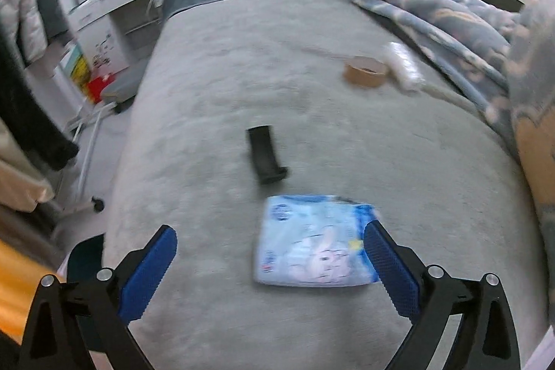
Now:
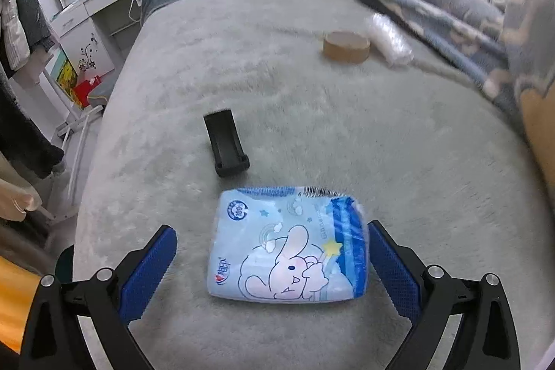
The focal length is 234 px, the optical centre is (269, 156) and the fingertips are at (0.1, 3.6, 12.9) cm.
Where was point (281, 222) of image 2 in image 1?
[316, 223]
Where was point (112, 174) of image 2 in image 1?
[150, 175]
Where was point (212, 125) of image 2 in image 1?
[254, 138]
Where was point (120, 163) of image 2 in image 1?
[159, 166]
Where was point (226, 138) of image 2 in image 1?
[266, 150]
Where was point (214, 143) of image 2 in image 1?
[255, 154]
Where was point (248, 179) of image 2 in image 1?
[284, 187]
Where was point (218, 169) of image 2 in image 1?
[262, 177]
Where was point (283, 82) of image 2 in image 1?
[310, 101]
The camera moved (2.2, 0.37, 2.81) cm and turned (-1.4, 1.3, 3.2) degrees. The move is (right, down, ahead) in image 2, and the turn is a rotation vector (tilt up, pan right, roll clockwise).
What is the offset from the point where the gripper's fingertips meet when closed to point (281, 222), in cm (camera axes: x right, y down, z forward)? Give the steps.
In image 1: (316, 223)
Lens distortion: small
Corrected for the turn = (316, 223) rotated by (1.4, -1.3, -3.2) degrees = (314, 214)
Disparity in x = 314 - 281 = 33 px
Pixels from centre = 314 - 269 = 45 px
Depth = (focal length × move right - pixels from centre × move ahead) / disparity = (234 × 2.2 - 45 × 2.81) / 33 = (514.8 - 126.45) / 33 = 388.35 / 33 = 11.8 cm
Right of the camera = (x - centre x) × depth / focal length = (281 - 269) × 11.8 / 234 = 0.6 cm
Down from the camera = (y - centre y) × depth / focal length = (222 - 156) × 11.8 / 234 = 3.3 cm
From the fingertips = (right, down, depth) - fingertips = (0.6, 3.3, 11.8) - (0.1, 3.6, 12.9) = (0.5, -0.3, -1.1) cm
If I closed now, would that point be between the fingertips? yes
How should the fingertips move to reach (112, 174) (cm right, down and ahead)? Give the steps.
In image 1: (150, 175)
Lens distortion: too large to triangulate
Depth by eye ≈ 17.6 cm
Right of the camera ≈ -14.2 cm
Down from the camera ≈ 1.6 cm
From the fingertips = (right, down, depth) - fingertips = (-14.2, 1.6, 17.6) - (0.1, 3.6, 12.9) = (-14.3, -2.0, 4.7) cm
If I closed now, would that point be between the fingertips? no
